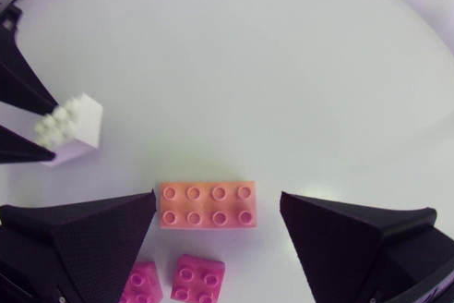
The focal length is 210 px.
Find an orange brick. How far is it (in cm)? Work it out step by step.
Position in the image: (208, 208)
Edge pixels: (207, 182), (207, 229)
Size in the image = 229 - 182 = 47 px
True size ≈ 3.1 cm
Depth = focal length × true size / size in the image = 210 × 3.1 / 47 = 13.9 cm
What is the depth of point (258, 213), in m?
0.145
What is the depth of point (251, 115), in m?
0.169
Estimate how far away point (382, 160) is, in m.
0.155
